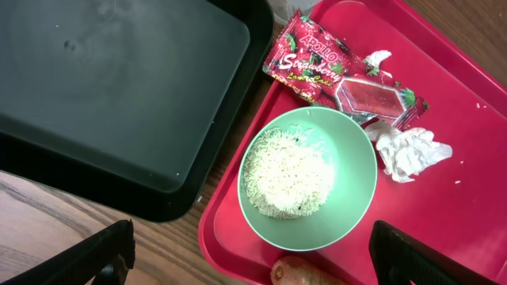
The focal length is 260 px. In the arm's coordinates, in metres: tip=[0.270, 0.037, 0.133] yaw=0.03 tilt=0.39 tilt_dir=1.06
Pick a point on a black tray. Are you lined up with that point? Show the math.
Black tray: pixel (119, 87)
Spot straight below the gripper: (220, 160)
Gap right in the image ≈ -0.082 m
Gap up in the image ≈ 0.062 m
Image right, in the arm's axes = (cos(yaw), sin(yaw)) = (cos(0.03), sin(0.03)) = (1.000, 0.030)
Image up, in the arm's axes = (-sin(yaw), cos(yaw)) = (-0.030, 1.000)
Move = gap right × image right + gap up × image up = -0.082 × (1.000, 0.030) + 0.062 × (-0.030, 1.000) = (-0.084, 0.060) m
Target = tip + move = (0.270, 0.037) + (-0.084, 0.060) = (0.186, 0.097) m
Distance to move = √((-0.084)² + 0.060²) = 0.103 m
Lined up (within 0.02 m)? 0.103 ≥ 0.02, so no
